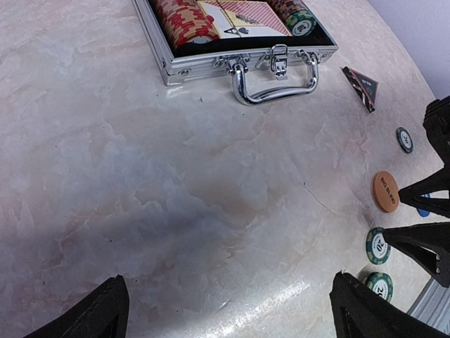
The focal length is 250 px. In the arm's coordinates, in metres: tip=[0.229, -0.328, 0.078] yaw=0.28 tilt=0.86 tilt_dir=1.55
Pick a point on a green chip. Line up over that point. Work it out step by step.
Green chip: at (377, 248)
Going straight down, the gripper lands at: (194, 278)
Offset right in the picture: about 0.185 m
Offset up in the picture: about 0.009 m
Picture right, in the arm's axes = (cos(yaw), sin(yaw)) = (cos(0.28), sin(0.28)) = (0.961, 0.276)
Picture up, in the arm's axes = (-sin(yaw), cos(yaw)) = (-0.276, 0.961)
Move = offset right * picture right + offset up * picture up = 0.185 * (0.961, 0.276) + 0.009 * (-0.276, 0.961) = (0.175, 0.060) m
Goal = tip + move = (0.229, -0.328) + (0.175, 0.060) = (0.404, -0.268) m
Distance to move = sqrt(0.175^2 + 0.060^2) = 0.185 m
Lined up already (within 0.02 m)? 0.185 >= 0.02, so no
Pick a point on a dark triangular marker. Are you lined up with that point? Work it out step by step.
Dark triangular marker: at (366, 87)
Going straight down, the gripper lands at: (194, 278)
Offset right in the picture: about 0.217 m
Offset up in the picture: about 0.208 m
Picture right, in the arm's axes = (cos(yaw), sin(yaw)) = (cos(0.28), sin(0.28)) = (0.961, 0.276)
Picture up, in the arm's axes = (-sin(yaw), cos(yaw)) = (-0.276, 0.961)
Move = offset right * picture right + offset up * picture up = 0.217 * (0.961, 0.276) + 0.208 * (-0.276, 0.961) = (0.151, 0.260) m
Goal = tip + move = (0.229, -0.328) + (0.151, 0.260) = (0.380, -0.068) m
Distance to move = sqrt(0.151^2 + 0.260^2) = 0.301 m
Lined up (within 0.02 m)? 0.301 >= 0.02, so no
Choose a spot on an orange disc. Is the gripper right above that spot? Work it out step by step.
Orange disc: at (387, 197)
Going straight down, the gripper lands at: (194, 278)
Offset right in the picture: about 0.212 m
Offset up in the picture: about 0.064 m
Picture right, in the arm's axes = (cos(yaw), sin(yaw)) = (cos(0.28), sin(0.28)) = (0.961, 0.276)
Picture up, in the arm's axes = (-sin(yaw), cos(yaw)) = (-0.276, 0.961)
Move = offset right * picture right + offset up * picture up = 0.212 * (0.961, 0.276) + 0.064 * (-0.276, 0.961) = (0.186, 0.120) m
Goal = tip + move = (0.229, -0.328) + (0.186, 0.120) = (0.415, -0.208) m
Distance to move = sqrt(0.186^2 + 0.120^2) = 0.221 m
Lined up (within 0.02 m)? 0.221 >= 0.02, so no
